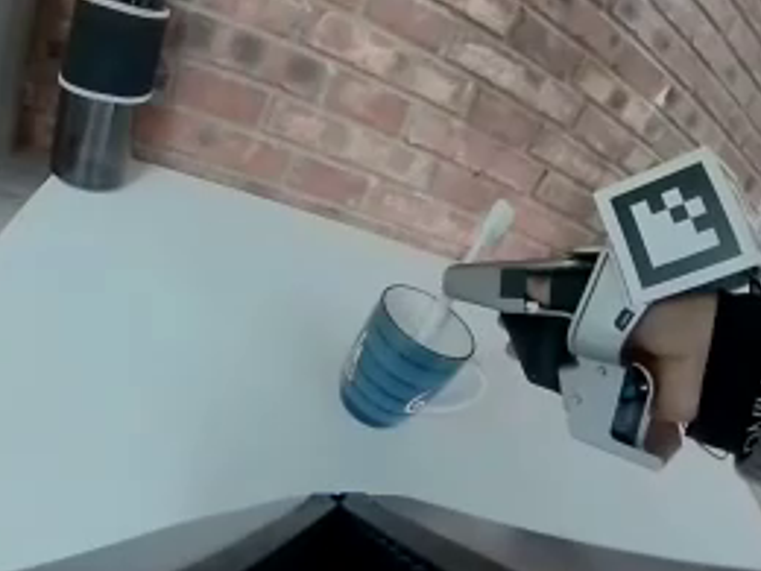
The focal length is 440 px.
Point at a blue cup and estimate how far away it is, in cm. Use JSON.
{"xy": [405, 358], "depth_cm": 27.6}
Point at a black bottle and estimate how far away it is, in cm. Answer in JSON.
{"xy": [106, 60], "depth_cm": 33.7}
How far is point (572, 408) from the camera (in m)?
0.23
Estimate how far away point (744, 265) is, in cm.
15.6
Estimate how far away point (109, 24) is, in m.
0.32
